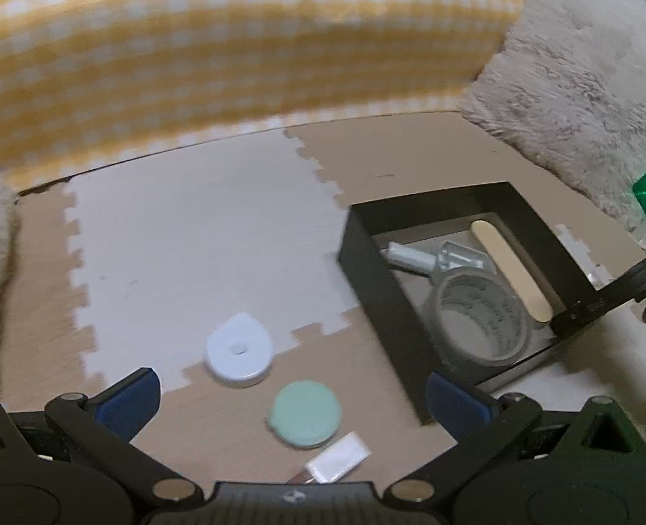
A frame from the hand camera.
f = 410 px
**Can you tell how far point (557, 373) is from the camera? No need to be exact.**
0.34 metres

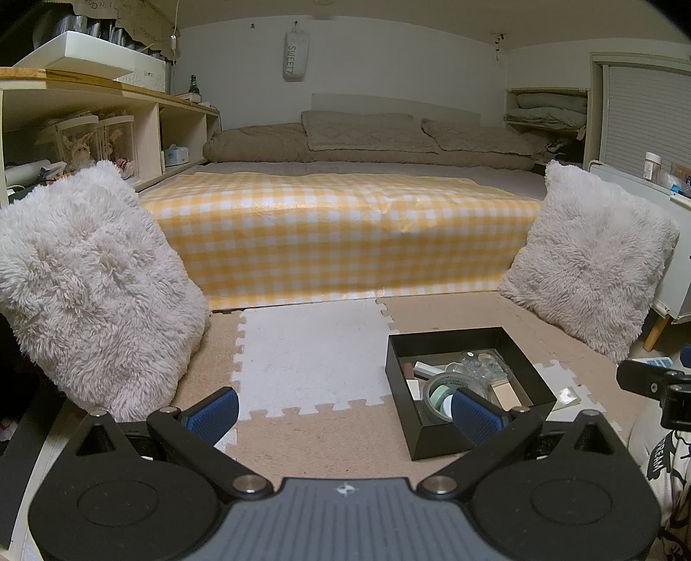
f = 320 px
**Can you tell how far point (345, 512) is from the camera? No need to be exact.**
0.05 metres

